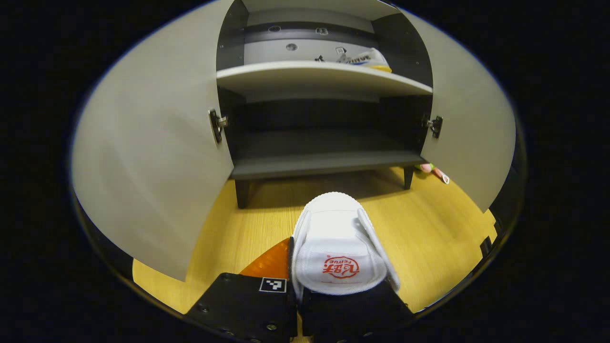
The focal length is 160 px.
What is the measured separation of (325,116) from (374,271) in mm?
478

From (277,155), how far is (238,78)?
18.4 centimetres

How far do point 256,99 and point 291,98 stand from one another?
0.354 feet

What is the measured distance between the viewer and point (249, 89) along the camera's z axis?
0.941ft

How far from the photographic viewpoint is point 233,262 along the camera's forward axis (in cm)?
20.5

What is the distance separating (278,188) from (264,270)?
29.9 centimetres

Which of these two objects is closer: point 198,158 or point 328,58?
point 198,158

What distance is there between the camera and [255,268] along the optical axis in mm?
89

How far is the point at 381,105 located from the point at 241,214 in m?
0.562

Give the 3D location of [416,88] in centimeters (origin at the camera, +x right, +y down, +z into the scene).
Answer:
(23.8, -20.3, 20.7)

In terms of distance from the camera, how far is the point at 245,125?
403mm

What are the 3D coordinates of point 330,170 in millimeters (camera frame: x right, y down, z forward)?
(45, -3, 258)

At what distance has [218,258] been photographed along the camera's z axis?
205 millimetres

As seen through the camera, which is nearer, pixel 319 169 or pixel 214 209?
pixel 319 169

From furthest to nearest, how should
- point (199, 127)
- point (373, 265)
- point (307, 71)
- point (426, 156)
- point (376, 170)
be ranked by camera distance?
point (376, 170) → point (426, 156) → point (307, 71) → point (199, 127) → point (373, 265)

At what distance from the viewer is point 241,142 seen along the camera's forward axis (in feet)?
1.185

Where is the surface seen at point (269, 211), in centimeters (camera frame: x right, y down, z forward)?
(-7.7, 9.7, 31.5)

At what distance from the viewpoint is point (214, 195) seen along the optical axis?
7.23 inches

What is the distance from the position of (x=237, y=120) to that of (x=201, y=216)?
26.5cm

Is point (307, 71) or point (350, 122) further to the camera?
point (350, 122)

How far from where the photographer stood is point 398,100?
33.6 centimetres

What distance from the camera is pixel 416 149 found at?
0.988ft

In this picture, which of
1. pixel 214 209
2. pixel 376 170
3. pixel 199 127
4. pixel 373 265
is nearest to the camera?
pixel 373 265
